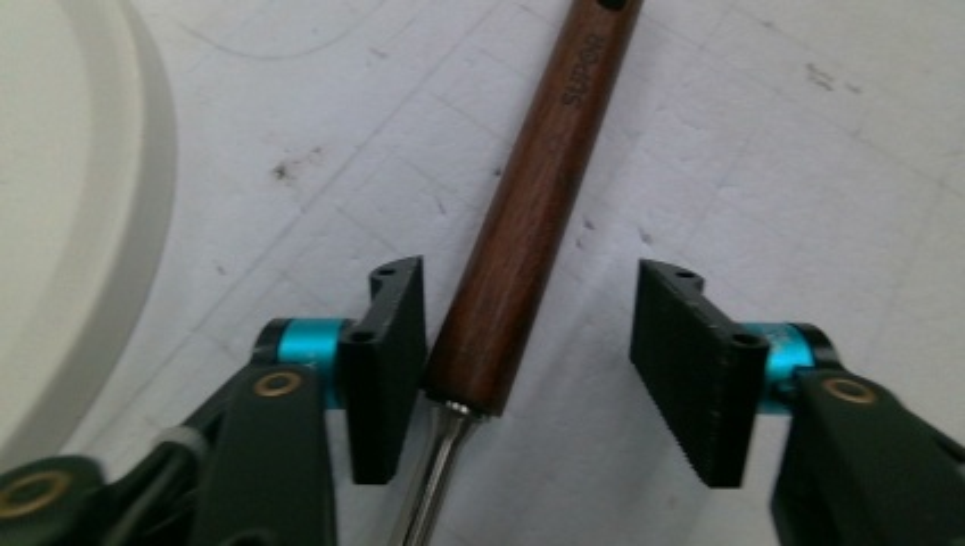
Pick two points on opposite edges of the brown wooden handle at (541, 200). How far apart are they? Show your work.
Actual size ≈ 1.7 cm
Edges: (498, 186), (569, 210)
Apparent size = √((569 − 498)² + (210 − 186)²) = 75 px
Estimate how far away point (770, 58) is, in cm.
14.0
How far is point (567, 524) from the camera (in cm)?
10.0
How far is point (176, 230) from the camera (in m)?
0.114
